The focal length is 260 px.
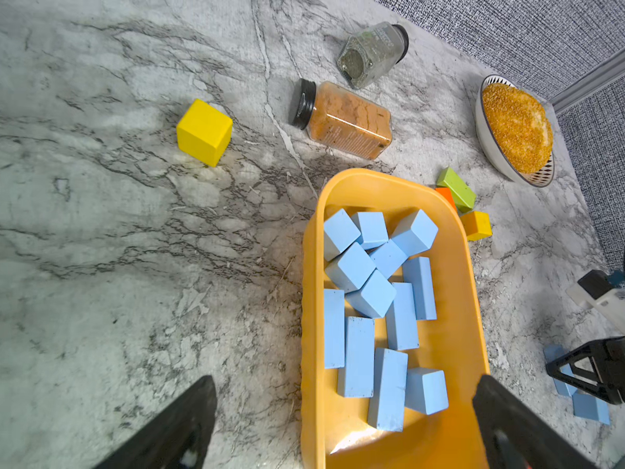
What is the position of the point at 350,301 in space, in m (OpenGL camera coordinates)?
(0.036, -0.058, -0.237)

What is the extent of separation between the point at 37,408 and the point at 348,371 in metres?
0.187

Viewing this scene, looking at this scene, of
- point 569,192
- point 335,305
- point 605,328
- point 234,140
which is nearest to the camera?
point 335,305

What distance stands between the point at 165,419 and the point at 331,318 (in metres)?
0.151

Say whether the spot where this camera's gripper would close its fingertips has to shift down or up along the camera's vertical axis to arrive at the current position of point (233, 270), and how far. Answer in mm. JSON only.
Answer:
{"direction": "up", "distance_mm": 25}

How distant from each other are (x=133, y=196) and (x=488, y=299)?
1.301 feet

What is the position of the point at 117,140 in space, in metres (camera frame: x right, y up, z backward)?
(-0.142, 0.064, -0.212)

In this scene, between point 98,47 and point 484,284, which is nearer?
point 98,47

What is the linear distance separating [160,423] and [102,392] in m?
0.132

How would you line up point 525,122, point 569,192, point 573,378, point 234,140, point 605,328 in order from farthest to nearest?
point 569,192, point 605,328, point 525,122, point 573,378, point 234,140

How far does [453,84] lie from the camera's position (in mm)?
432

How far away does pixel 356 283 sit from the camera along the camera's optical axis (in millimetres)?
219

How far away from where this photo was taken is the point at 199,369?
0.191 meters

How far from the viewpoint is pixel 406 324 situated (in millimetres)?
244

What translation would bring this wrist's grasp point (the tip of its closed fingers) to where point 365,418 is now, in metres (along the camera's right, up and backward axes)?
(0.036, -0.097, -0.126)

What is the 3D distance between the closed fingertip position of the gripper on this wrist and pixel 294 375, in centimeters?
13.2

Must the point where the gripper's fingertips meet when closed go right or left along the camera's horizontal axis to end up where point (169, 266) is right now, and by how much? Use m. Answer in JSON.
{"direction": "left", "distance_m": 0.112}

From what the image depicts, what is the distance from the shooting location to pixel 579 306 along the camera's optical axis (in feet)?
1.326

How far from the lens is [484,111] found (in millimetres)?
375

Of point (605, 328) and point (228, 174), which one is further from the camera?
point (605, 328)

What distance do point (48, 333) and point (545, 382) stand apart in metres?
0.521

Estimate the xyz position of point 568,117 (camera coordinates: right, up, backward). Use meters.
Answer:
(0.689, 0.296, -0.635)

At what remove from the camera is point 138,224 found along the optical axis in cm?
20.2

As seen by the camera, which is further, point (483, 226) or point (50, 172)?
point (483, 226)

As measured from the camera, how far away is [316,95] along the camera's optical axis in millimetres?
247

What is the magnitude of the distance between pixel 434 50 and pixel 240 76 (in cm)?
36.3

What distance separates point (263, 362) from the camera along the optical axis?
0.677 ft
